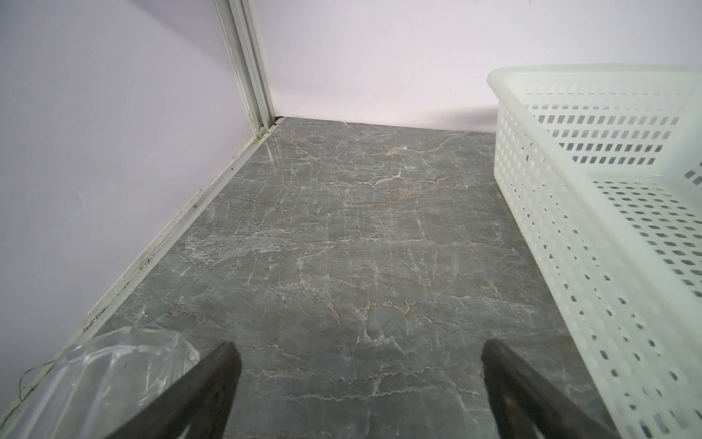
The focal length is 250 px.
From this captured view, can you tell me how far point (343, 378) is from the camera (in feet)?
0.55

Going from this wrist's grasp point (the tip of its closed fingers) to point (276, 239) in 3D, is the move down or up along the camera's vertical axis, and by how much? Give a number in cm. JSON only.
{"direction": "up", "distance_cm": 2.9}

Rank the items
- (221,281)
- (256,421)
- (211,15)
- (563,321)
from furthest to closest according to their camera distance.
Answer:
(211,15)
(221,281)
(563,321)
(256,421)

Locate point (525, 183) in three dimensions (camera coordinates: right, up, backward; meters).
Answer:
(0.143, 0.025, -0.207)

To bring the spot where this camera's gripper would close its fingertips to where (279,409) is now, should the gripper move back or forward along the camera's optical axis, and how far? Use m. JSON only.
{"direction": "forward", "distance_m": 0.062}

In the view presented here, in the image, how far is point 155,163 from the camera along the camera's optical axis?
0.934 ft

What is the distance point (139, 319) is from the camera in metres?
0.20

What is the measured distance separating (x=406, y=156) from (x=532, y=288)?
0.679 ft

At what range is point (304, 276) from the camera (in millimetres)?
220

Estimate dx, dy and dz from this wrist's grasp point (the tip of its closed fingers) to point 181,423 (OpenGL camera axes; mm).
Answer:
(-46, -2, 27)

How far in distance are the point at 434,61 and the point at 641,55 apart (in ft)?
0.84

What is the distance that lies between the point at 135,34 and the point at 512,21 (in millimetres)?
436

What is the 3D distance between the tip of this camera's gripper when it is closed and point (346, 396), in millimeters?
87

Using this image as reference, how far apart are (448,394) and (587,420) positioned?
0.371 feet

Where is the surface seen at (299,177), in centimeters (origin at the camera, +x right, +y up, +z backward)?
(-7.1, 4.6, -31.7)

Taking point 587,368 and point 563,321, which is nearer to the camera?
point 587,368

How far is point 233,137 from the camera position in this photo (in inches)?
15.86

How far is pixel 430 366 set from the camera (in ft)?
0.55

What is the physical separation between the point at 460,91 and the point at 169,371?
44.2 centimetres

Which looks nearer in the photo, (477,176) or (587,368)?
(587,368)

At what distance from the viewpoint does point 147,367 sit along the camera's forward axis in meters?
0.13

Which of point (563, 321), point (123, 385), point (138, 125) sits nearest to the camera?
point (123, 385)

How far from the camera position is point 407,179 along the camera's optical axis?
306 mm

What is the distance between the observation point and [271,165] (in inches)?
13.37

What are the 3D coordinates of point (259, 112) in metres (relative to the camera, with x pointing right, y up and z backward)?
(-0.173, 0.175, -0.445)

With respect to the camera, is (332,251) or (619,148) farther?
(619,148)

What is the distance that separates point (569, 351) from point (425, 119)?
0.34m
